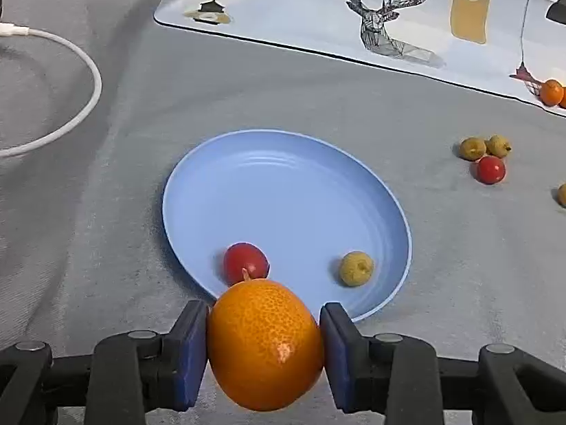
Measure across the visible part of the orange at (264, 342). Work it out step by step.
Real size ≈ 3.1 cm
Edges: (215, 375), (309, 312)
Size in the image = sqrt((309 - 215)^2 + (375 - 312)^2) = 113 px
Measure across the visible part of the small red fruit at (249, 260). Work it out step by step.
Real size ≈ 3.0 cm
Edges: (222, 266), (265, 257)
Size in the image = sqrt((265 - 222)^2 + (266 - 257)^2) = 44 px
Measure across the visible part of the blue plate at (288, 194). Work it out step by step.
Real size ≈ 19.7 cm
Edges: (162, 198), (411, 244)
Size in the image = sqrt((411 - 162)^2 + (244 - 198)^2) = 253 px
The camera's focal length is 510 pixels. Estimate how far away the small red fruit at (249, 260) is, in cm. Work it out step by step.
Distance = focal length * real size / size in the image = 510 * 3.0 / 44 = 34.8 cm
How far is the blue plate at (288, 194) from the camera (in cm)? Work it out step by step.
Distance = focal length * real size / size in the image = 510 * 19.7 / 253 = 39.7 cm
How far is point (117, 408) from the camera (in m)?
0.073
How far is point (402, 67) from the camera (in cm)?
63.3
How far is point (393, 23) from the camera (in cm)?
69.9
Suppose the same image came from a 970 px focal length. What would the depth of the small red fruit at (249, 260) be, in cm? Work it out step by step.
Distance = focal length * real size / size in the image = 970 * 3.0 / 44 = 66.1 cm
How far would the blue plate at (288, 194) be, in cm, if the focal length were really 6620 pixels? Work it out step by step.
Distance = focal length * real size / size in the image = 6620 * 19.7 / 253 = 515.5 cm
